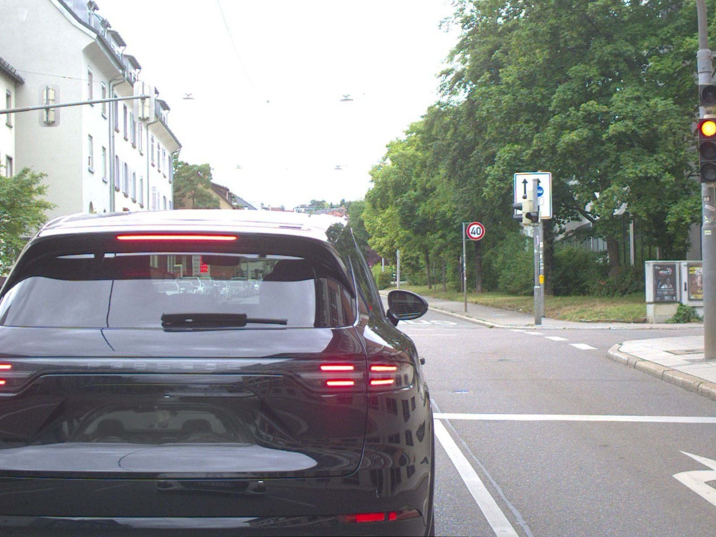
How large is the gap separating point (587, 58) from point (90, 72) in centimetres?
2983

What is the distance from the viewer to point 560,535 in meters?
8.27

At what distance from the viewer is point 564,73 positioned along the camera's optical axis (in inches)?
1739

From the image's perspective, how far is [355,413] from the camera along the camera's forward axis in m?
5.51

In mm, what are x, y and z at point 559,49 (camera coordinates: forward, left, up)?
(43255, -5666, 6151)

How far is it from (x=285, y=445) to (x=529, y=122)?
4253 cm

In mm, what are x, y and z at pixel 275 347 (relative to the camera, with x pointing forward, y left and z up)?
(5383, 290, -276)

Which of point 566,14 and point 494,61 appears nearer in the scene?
point 566,14

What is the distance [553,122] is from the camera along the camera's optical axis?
144 ft

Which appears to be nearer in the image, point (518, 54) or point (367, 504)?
point (367, 504)

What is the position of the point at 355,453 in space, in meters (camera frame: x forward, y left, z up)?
(5.37, 0.01, -0.65)

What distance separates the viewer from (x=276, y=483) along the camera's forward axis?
17.5ft

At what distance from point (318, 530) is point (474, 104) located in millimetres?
49869

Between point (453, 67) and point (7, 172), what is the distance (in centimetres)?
1890

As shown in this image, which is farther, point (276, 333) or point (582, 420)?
point (582, 420)

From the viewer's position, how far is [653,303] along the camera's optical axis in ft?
140

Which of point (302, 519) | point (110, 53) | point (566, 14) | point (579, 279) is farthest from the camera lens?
point (110, 53)

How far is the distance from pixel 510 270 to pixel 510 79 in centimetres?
2180

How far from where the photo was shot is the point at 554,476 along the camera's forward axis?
10453 millimetres

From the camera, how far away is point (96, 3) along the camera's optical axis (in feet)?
230

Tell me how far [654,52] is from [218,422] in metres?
38.4

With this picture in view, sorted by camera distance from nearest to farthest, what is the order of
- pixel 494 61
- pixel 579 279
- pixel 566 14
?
pixel 566 14
pixel 494 61
pixel 579 279

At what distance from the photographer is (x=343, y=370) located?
5384mm
